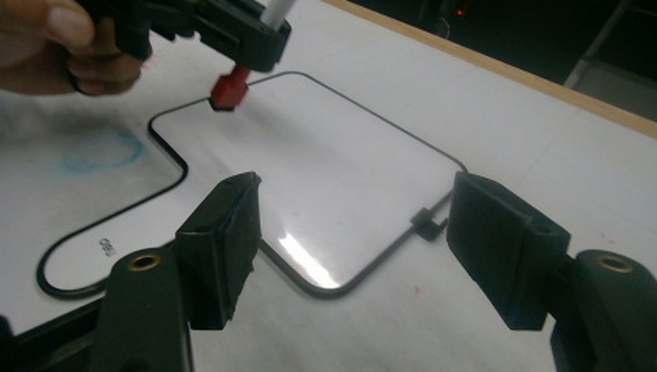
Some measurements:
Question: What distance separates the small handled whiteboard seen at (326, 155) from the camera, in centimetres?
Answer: 24.9

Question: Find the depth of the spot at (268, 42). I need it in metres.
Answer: 0.165

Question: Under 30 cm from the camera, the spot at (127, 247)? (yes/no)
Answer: yes

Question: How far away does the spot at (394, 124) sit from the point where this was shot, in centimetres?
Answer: 28.9

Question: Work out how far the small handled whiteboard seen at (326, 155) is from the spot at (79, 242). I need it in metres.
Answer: 0.157

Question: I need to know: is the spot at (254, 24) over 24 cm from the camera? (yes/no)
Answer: no

